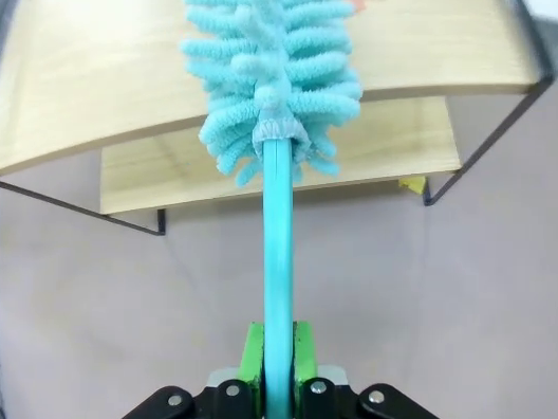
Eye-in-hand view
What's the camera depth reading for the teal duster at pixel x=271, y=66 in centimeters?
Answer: 12.5
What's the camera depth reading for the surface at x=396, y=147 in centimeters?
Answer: 37.3
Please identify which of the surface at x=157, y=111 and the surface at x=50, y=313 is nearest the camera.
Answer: surface at x=157, y=111
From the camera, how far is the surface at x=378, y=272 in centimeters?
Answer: 50.9
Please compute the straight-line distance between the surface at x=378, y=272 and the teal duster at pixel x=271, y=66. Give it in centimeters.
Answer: 43.0
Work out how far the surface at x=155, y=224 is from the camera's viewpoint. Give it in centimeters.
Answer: 57.0
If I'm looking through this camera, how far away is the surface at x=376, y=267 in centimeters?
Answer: 51.1
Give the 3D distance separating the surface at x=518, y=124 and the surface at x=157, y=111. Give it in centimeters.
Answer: 54.8
